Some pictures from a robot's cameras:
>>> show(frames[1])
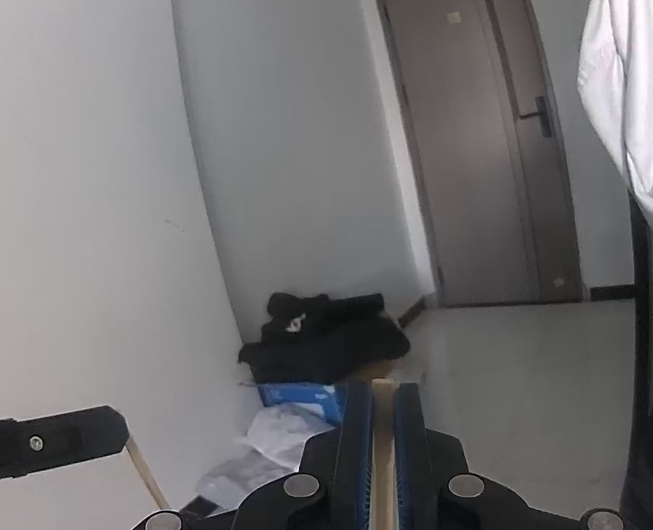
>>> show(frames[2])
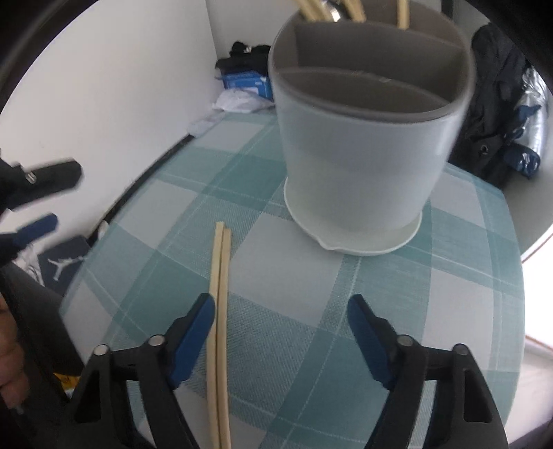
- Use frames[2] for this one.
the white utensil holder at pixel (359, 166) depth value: 0.09 m
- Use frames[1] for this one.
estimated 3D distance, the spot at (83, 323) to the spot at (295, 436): 0.66 m
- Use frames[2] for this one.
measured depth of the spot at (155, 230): 0.18 m
